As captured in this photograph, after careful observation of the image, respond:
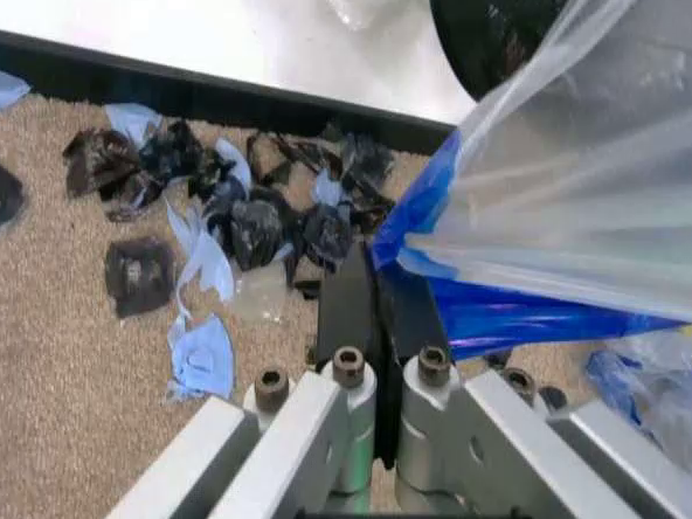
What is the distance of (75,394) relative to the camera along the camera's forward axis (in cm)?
30.0

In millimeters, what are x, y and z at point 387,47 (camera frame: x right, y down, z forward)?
(48, -182, 437)

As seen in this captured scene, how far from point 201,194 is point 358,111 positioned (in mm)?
214

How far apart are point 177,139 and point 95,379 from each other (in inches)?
7.99

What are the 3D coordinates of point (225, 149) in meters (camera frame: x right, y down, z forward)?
(-0.137, -0.093, 0.426)

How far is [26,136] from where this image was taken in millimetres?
349

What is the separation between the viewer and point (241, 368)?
0.362 metres

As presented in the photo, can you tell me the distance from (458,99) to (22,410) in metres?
0.537

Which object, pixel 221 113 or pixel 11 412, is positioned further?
pixel 221 113

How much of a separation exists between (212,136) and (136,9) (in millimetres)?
123

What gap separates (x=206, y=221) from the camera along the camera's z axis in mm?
372

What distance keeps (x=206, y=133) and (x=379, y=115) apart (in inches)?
8.69

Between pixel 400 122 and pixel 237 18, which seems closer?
pixel 237 18

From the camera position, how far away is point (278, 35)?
0.397 m

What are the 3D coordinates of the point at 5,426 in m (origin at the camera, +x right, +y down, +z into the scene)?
(-0.257, 0.094, 0.275)

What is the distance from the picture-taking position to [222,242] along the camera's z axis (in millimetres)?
385

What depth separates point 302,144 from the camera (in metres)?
0.489

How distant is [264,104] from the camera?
0.447 m

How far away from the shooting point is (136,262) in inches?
13.85

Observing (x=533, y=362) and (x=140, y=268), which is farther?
(x=533, y=362)

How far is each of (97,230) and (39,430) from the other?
136 millimetres
